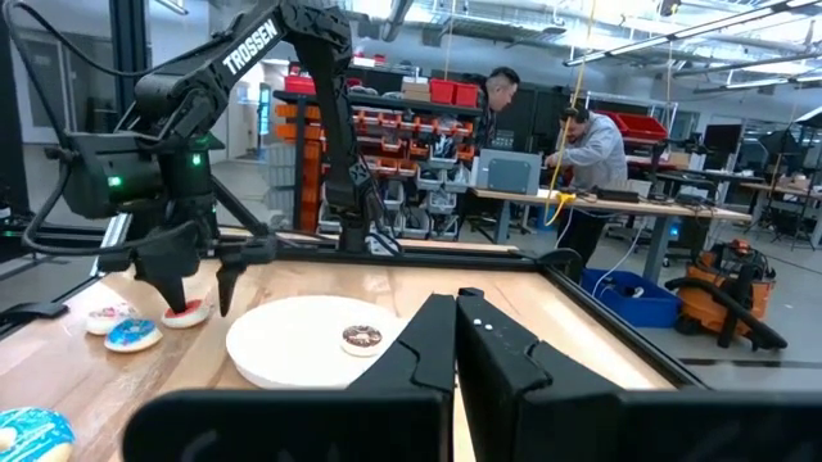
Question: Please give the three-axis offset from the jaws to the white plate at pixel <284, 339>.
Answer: 15.5cm left; 21.6cm down; 29.1cm forward

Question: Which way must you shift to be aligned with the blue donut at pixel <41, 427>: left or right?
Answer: left

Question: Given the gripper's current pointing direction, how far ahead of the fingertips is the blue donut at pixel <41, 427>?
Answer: 11.7cm

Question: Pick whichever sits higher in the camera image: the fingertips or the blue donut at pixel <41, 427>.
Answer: the fingertips

